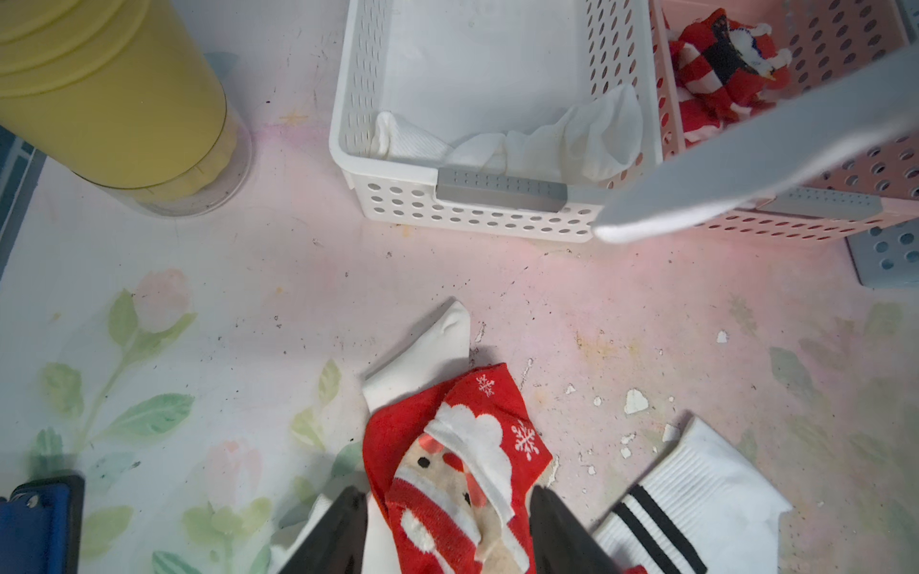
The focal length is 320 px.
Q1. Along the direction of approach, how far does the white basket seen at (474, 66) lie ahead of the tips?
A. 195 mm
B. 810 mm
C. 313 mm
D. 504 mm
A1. C

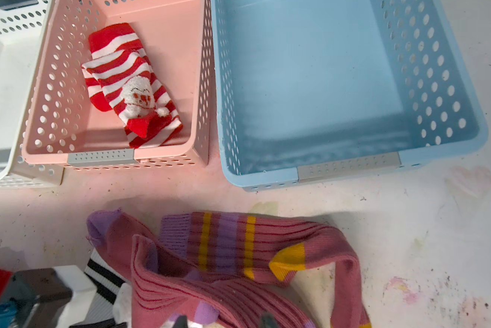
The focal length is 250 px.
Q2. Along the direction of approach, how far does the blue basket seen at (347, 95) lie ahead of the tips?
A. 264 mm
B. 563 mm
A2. A

